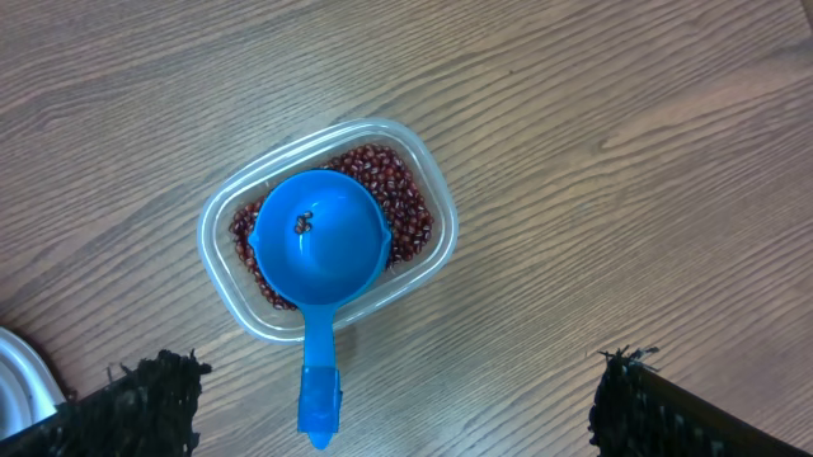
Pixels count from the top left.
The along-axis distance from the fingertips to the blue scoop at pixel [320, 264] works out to 17.4 centimetres.
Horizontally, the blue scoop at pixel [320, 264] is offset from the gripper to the left.
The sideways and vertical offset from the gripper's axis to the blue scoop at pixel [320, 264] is 5.7 centimetres to the left and 7.0 centimetres down.
